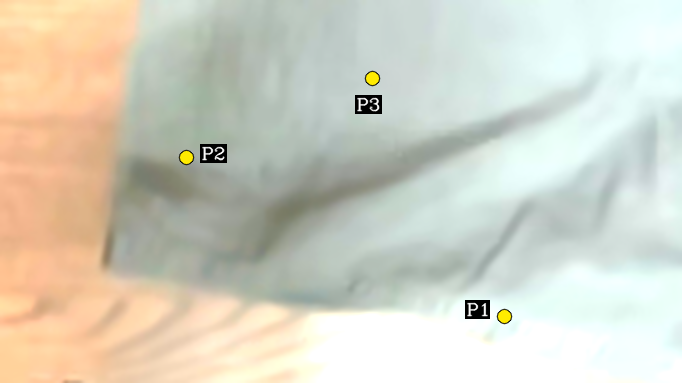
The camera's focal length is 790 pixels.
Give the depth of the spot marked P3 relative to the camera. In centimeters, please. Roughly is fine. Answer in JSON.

{"estimate_cm": 35}

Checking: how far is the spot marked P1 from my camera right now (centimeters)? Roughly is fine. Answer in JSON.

{"estimate_cm": 38}

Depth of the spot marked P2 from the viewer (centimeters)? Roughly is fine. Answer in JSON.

{"estimate_cm": 36}

